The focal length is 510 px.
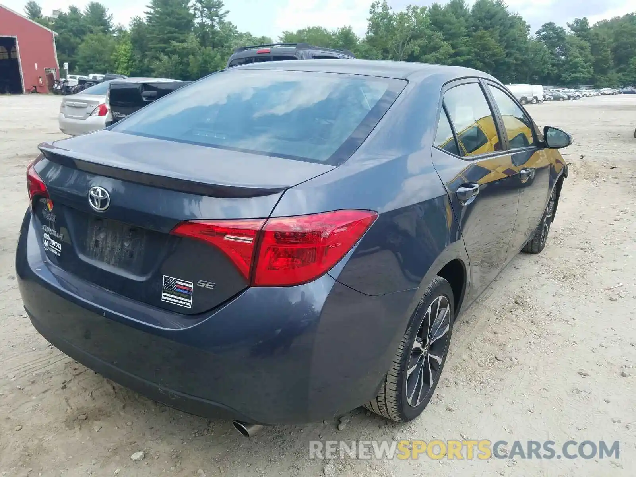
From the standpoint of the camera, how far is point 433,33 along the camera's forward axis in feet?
217

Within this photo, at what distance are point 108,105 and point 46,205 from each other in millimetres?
7434

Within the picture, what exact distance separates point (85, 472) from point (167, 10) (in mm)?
63907

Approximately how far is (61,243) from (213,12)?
64.8m

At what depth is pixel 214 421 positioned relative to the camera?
2463 millimetres

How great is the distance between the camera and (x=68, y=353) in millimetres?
2135

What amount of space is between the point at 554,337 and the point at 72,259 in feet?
9.87

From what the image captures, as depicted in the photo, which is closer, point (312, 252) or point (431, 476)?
point (312, 252)

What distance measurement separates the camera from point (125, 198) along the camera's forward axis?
1802mm

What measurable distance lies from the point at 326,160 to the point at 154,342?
0.92 metres

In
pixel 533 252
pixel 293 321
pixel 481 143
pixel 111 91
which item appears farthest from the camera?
pixel 111 91

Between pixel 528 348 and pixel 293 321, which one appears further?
pixel 528 348

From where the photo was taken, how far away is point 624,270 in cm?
462

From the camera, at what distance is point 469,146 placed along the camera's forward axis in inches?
110

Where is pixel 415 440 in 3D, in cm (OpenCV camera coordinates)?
(47, 97, 243)

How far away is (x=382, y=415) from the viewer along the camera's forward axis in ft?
7.84

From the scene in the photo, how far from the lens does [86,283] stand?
6.57 feet

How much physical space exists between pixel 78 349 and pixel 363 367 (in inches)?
45.4

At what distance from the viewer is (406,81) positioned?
253 centimetres

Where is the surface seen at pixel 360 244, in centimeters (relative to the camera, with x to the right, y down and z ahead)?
(15, 2, 179)

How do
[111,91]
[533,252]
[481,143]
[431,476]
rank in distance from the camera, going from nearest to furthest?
[431,476], [481,143], [533,252], [111,91]

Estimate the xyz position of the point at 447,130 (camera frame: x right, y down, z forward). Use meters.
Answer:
(0.66, -0.55, 2.60)

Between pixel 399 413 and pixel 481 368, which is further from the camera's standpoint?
pixel 481 368
